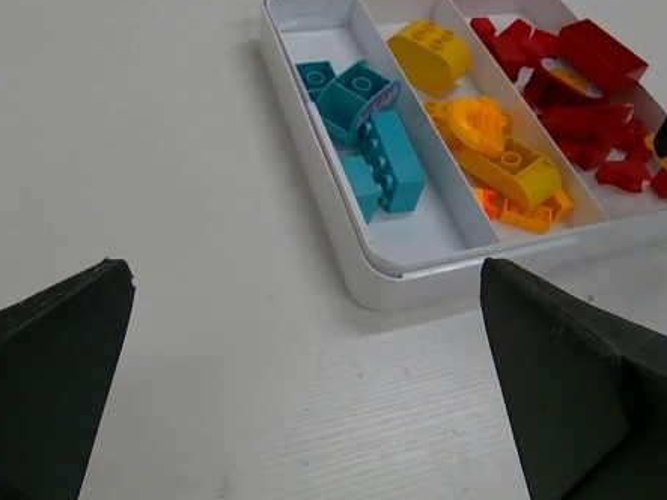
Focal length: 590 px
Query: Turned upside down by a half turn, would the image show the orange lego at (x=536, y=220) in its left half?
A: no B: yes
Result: B
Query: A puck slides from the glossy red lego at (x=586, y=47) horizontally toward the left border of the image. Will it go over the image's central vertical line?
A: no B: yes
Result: B
